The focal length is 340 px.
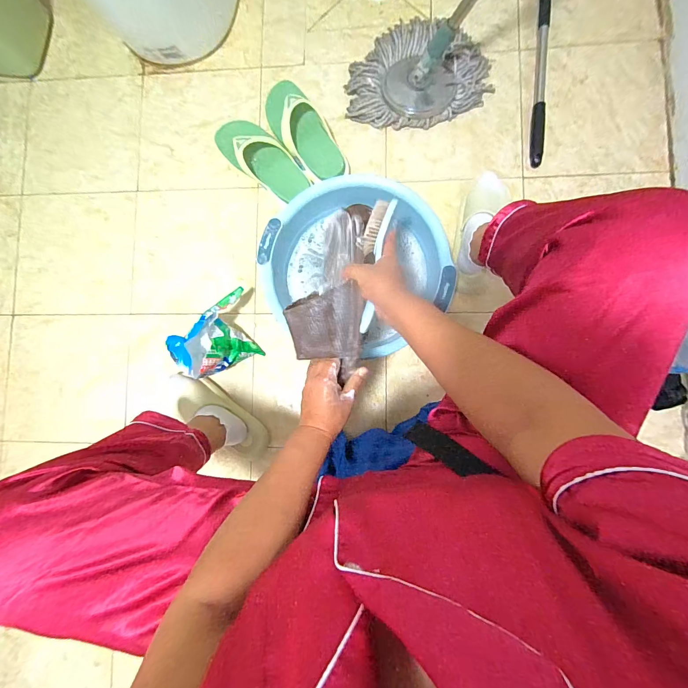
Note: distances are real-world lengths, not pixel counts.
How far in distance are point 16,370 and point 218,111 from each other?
0.844 m

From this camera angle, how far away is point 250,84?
32.77 inches

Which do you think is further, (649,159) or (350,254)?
(649,159)

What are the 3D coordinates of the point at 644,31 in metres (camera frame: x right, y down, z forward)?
(0.686, -0.714, 0.767)

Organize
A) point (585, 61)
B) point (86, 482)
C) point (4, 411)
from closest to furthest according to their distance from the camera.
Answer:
1. point (86, 482)
2. point (585, 61)
3. point (4, 411)

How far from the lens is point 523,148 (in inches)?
30.68

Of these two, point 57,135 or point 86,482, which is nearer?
point 86,482

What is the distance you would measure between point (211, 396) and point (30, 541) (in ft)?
1.472

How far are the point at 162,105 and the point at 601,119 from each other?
1046 mm

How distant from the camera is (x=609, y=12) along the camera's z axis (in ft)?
2.569

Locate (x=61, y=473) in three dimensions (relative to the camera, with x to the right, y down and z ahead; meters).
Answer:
(-0.301, 0.138, 0.357)

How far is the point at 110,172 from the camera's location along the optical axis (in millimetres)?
858

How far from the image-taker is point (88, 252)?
2.857 feet

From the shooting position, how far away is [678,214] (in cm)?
28.5

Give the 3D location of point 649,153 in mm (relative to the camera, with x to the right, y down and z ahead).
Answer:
(689, -430, 755)

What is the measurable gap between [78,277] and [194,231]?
1.104 feet

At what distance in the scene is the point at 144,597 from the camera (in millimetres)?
315

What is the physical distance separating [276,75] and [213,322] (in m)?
0.644

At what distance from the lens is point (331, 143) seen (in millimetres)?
760

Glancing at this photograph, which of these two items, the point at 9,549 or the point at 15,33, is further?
the point at 15,33

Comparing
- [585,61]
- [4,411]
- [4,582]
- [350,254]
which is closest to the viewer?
[4,582]

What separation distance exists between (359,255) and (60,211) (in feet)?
2.917

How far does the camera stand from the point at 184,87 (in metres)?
0.833
